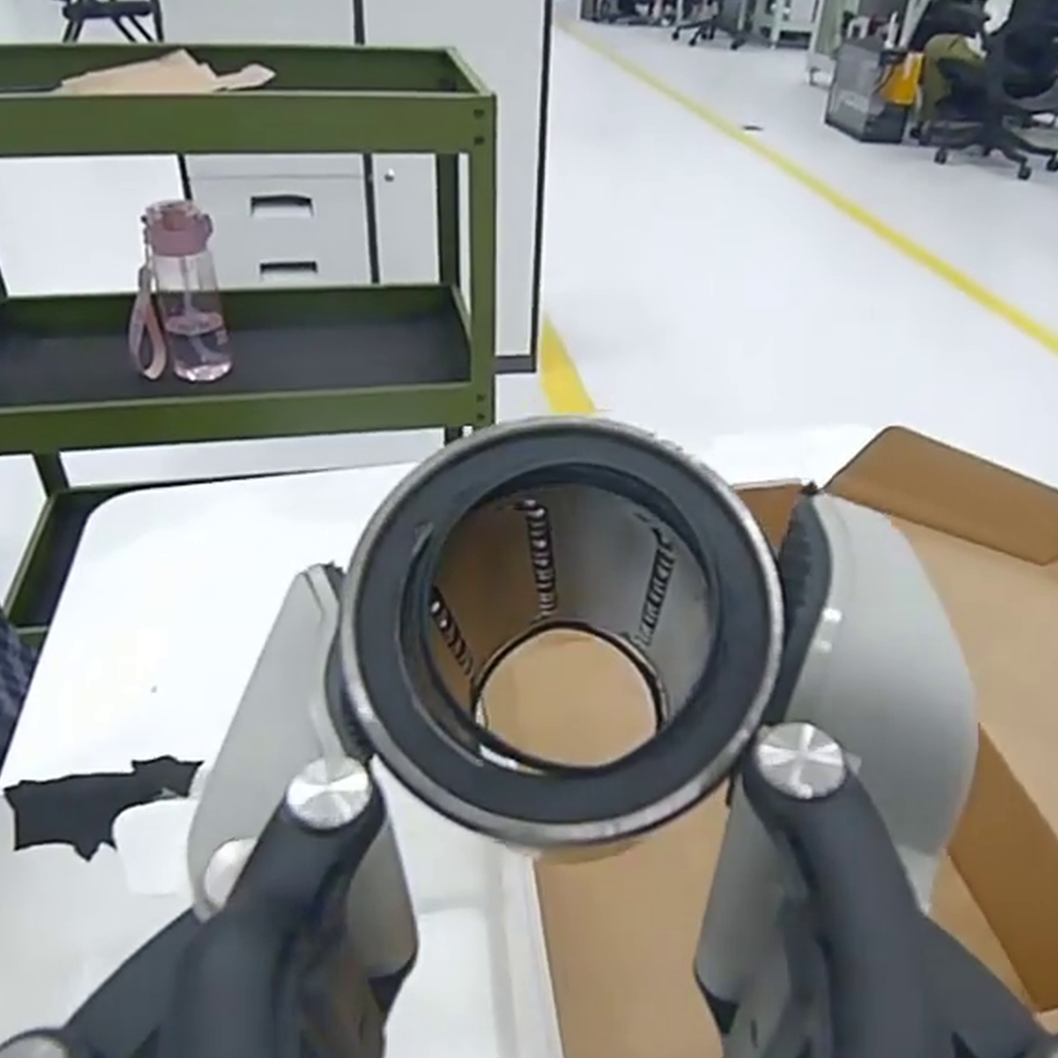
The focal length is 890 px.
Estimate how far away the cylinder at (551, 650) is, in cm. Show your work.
Real span: about 5.2 cm
Opposite edges: (472, 828), (649, 435)
Span in pixels = sqrt((649 - 472)^2 + (828 - 435)^2) = 431 px
Depth = focal length * real span / span in pixels = 890 * 5.2 / 431 = 10.7 cm
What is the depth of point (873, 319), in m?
2.447
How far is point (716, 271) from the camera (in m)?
2.656
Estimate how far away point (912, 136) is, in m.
4.236
